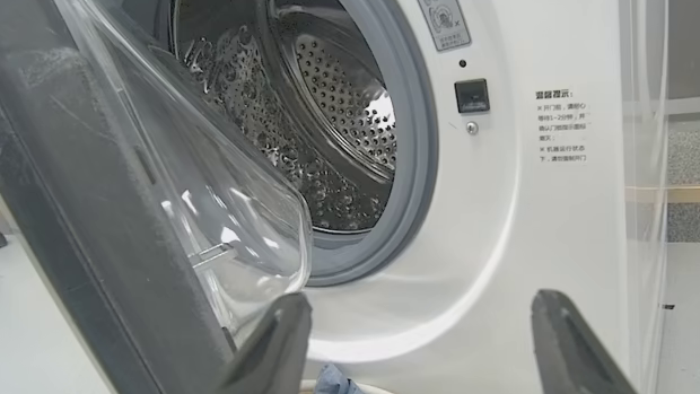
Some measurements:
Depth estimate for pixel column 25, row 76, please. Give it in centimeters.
Approx. 18.8 centimeters.
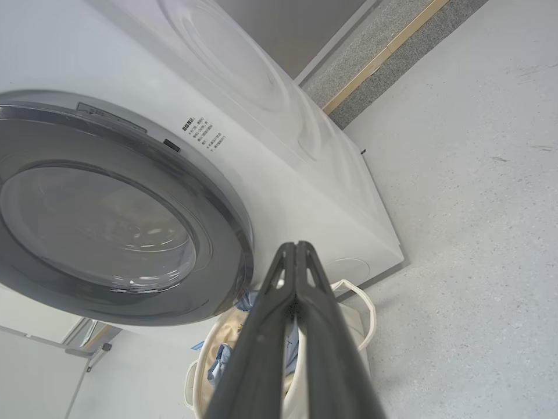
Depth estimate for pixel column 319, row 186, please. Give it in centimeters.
Approx. 43.3 centimeters.
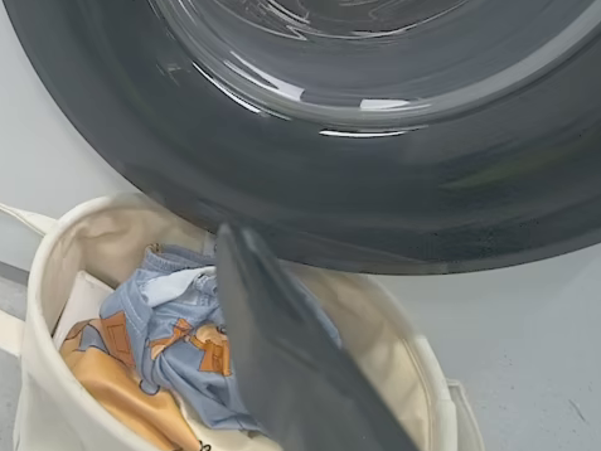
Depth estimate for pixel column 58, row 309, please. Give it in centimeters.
Approx. 47.5 centimeters.
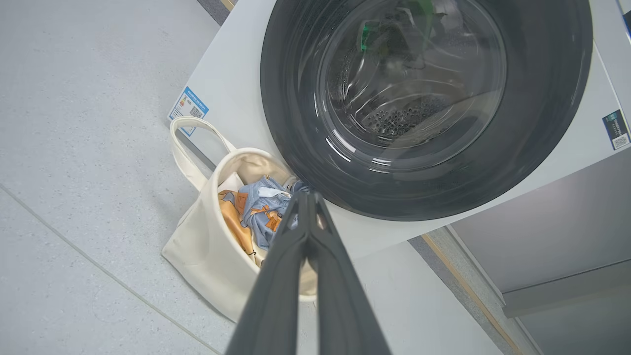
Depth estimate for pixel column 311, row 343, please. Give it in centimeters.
Approx. 58.2 centimeters.
